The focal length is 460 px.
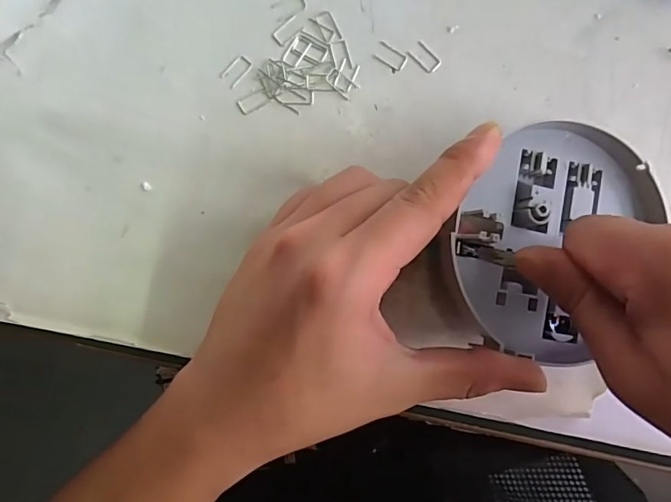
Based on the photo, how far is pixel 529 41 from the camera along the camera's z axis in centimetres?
23.0

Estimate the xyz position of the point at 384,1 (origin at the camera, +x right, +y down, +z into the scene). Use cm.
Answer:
(2.4, -12.4, 22.8)

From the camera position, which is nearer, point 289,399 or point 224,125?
point 289,399

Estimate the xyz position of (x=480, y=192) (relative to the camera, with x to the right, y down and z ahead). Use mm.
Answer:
(64, -26, 201)

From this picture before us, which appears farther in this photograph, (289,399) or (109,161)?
(109,161)

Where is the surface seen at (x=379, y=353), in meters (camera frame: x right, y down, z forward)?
(0.016, 0.038, 0.171)

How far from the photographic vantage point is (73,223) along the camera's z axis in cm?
22.4

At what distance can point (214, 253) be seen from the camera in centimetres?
22.7

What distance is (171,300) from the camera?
0.22 metres

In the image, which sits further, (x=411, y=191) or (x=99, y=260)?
(x=99, y=260)

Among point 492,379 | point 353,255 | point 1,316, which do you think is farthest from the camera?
point 1,316

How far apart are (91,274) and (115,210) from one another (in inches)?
1.30

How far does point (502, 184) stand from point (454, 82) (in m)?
0.06

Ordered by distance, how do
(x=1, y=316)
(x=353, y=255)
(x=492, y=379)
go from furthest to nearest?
(x=1, y=316)
(x=492, y=379)
(x=353, y=255)

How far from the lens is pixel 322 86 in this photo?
22.8 centimetres

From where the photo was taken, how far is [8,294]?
8.69 inches

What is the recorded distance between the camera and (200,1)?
0.753 ft

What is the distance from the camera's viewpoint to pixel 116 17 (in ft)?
0.75

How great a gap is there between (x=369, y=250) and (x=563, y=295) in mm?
76

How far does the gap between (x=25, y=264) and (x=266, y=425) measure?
0.484ft

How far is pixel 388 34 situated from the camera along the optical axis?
0.749 feet

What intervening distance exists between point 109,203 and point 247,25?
0.11 m

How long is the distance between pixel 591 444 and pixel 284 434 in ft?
0.48
